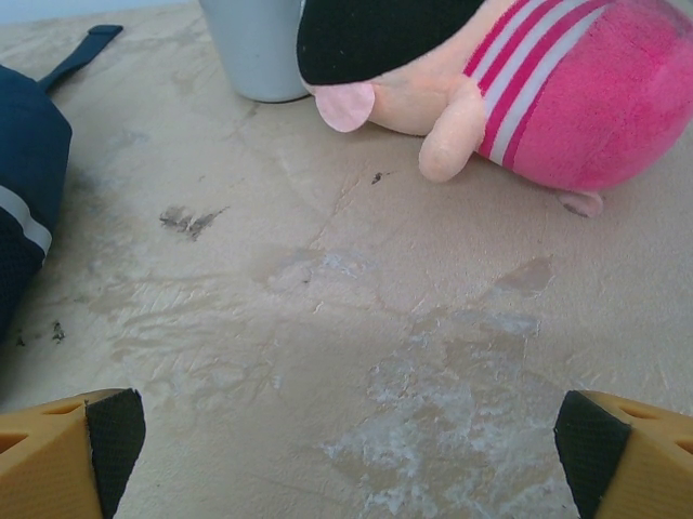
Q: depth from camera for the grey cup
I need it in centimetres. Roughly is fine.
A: Maybe 23 centimeters.
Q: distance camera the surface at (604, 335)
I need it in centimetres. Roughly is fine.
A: The depth is 16 centimeters.
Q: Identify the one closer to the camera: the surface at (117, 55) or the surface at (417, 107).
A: The nearer one is the surface at (417, 107).
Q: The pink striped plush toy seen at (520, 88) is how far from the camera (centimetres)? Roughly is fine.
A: The camera is 17 centimeters from the pink striped plush toy seen at (520, 88).
